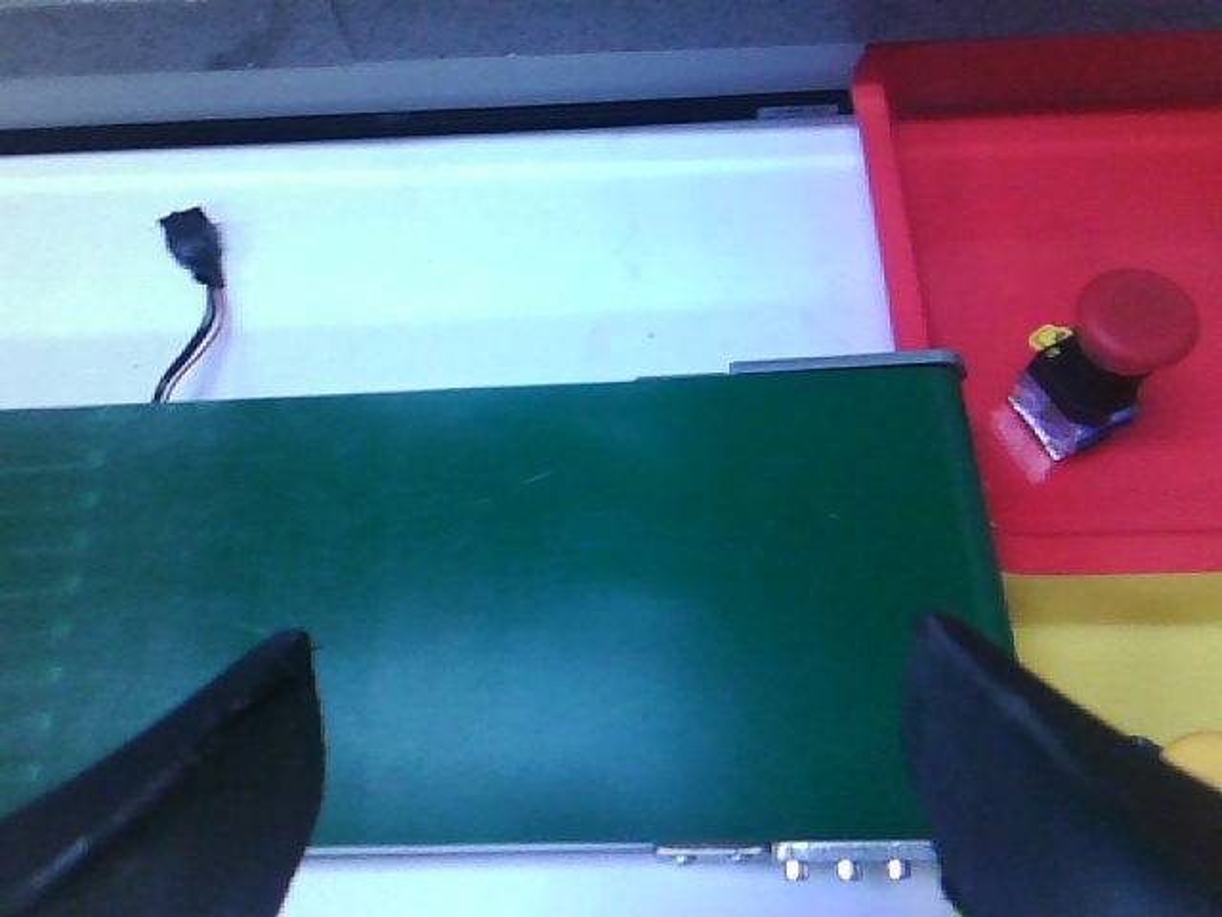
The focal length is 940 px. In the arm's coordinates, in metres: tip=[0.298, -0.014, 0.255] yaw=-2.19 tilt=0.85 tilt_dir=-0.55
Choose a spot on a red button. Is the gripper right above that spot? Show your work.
Red button: at (1138, 323)
Spot straight below the gripper: (678, 833)
Gap right in the image ≈ 0.158 m
Gap up in the image ≈ 0.149 m
Image right, in the arm's axes = (cos(yaw), sin(yaw)) = (cos(-2.19), sin(-2.19)) = (-0.580, -0.814)
Image up, in the arm's axes = (-sin(yaw), cos(yaw)) = (0.814, -0.580)
Move = gap right · image right + gap up · image up = 0.158 · (-0.580, -0.814) + 0.149 · (0.814, -0.580) = (0.030, -0.215) m
Target = tip + move = (0.298, -0.014) + (0.030, -0.215) = (0.328, -0.229) m
Distance to move = √(0.030² + (-0.215)²) = 0.217 m
Lined up (within 0.02 m)? 0.217 ≥ 0.02, so no
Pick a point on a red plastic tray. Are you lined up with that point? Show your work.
Red plastic tray: at (1037, 163)
Spot straight below the gripper: (678, 833)
Gap right in the image ≈ 0.171 m
Gap up in the image ≈ 0.278 m
Image right, in the arm's axes = (cos(yaw), sin(yaw)) = (cos(-2.19), sin(-2.19)) = (-0.580, -0.814)
Image up, in the arm's axes = (-sin(yaw), cos(yaw)) = (0.814, -0.580)
Move = gap right · image right + gap up · image up = 0.171 · (-0.580, -0.814) + 0.278 · (0.814, -0.580) = (0.127, -0.300) m
Target = tip + move = (0.298, -0.014) + (0.127, -0.300) = (0.425, -0.314) m
Distance to move = √(0.127² + (-0.300)²) = 0.326 m
Lined up (within 0.02 m)? 0.326 ≥ 0.02, so no
